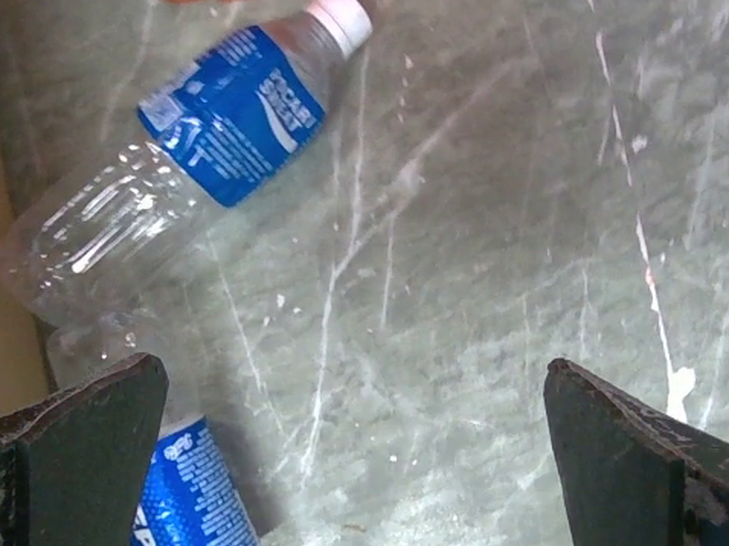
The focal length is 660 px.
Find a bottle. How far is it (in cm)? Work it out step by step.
Pixel: (92, 244)
Edges: (28, 305), (356, 0)
Apparent span = √((356 − 28)² + (305 − 0)²) = 448 px
Real span ≈ 21.2 cm
Distance from the camera = focal length × real span / apparent span = 660 × 21.2 / 448 = 31.2 cm
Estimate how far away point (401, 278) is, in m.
0.35
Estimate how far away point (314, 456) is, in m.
0.35
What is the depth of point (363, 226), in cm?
35.1
